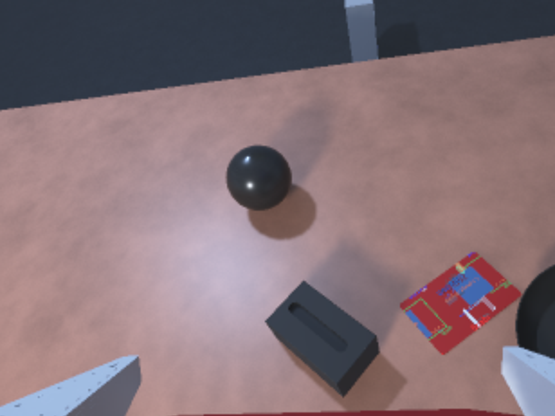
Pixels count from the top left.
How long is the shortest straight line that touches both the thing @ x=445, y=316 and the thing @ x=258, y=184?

approximately 15.4 centimeters

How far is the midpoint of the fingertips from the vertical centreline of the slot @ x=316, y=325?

approximately 10.1 centimeters

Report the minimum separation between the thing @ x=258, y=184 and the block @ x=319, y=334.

approximately 9.9 centimeters

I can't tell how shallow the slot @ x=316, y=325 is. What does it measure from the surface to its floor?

approximately 0.5 centimeters

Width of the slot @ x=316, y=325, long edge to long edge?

approximately 1.0 centimeters

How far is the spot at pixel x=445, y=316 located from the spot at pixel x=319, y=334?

approximately 10.7 centimeters

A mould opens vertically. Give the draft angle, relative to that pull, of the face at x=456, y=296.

approximately 90 deg

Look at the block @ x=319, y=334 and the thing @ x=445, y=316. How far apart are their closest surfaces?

approximately 3.7 centimeters

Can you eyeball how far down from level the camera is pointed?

approximately 50 deg

